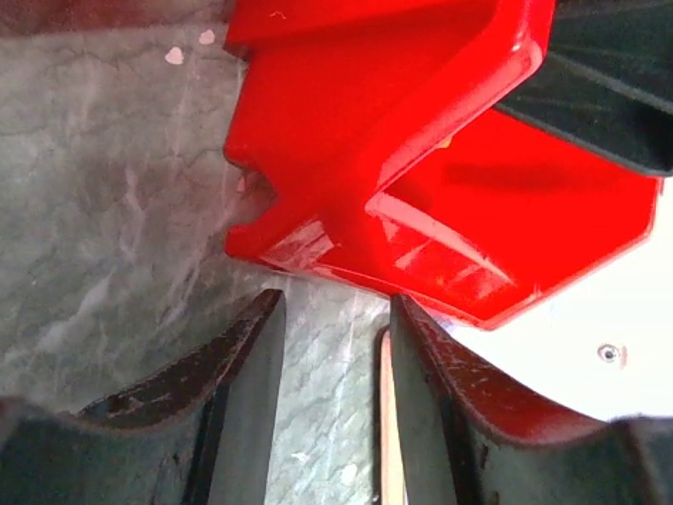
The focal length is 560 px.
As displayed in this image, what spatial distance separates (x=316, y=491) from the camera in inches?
7.14

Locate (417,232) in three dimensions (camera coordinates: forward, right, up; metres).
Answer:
(0.130, 0.019, 0.005)

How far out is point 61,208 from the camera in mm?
110

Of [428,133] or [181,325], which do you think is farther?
[181,325]

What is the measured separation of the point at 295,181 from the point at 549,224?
107 mm

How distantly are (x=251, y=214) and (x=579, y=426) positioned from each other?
103 mm

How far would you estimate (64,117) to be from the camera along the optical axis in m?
0.108

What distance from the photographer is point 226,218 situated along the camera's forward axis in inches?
5.58

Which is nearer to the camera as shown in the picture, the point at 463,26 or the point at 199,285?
the point at 463,26

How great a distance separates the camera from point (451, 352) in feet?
0.340

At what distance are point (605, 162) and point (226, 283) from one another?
127mm

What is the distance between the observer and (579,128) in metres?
0.135

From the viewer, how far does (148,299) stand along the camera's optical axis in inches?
5.01

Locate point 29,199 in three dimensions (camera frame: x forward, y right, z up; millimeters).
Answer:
(105, -58, 10)

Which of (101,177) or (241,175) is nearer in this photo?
(101,177)

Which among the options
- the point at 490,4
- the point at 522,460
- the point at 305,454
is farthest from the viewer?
the point at 305,454

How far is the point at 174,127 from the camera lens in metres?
0.127

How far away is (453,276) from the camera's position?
0.517 feet

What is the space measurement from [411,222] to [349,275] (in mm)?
22

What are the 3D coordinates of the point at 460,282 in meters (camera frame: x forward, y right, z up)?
(0.163, 0.036, -0.009)

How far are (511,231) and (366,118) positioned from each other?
4.17 inches

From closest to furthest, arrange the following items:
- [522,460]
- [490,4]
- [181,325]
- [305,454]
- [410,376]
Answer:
[522,460] → [490,4] → [410,376] → [181,325] → [305,454]

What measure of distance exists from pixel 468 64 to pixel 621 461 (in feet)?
0.221
